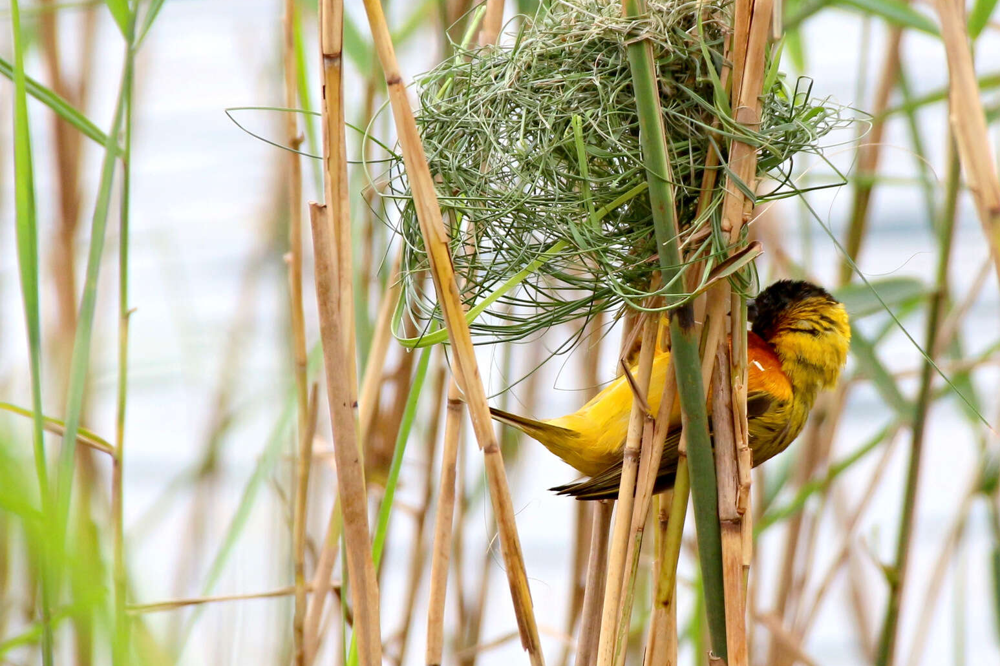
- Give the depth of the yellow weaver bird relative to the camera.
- 0.722 m
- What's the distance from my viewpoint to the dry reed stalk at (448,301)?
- 0.519 m
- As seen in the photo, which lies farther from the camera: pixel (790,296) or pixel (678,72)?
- pixel (790,296)
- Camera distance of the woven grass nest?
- 0.540 m
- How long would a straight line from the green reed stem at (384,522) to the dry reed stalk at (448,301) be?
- 0.111 m
